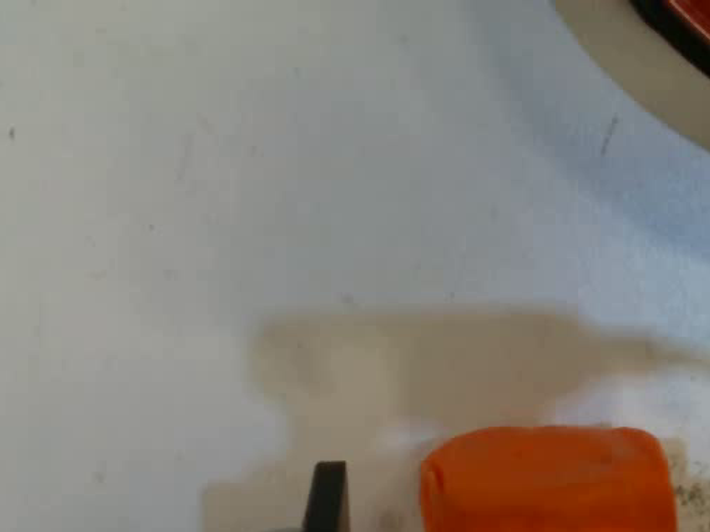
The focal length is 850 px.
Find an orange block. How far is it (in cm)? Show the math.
Pixel: (549, 520)
Opposite edges: (425, 531), (675, 517)
Size in pixels = √((675 − 425)² + (531 − 517)²) = 250 px
Actual size ≈ 5.5 cm
Depth = focal length × actual size ÷ size in pixels = 850 × 5.5 ÷ 250 = 18.7 cm
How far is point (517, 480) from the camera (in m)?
0.185
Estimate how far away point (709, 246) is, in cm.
22.4
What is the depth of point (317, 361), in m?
0.240
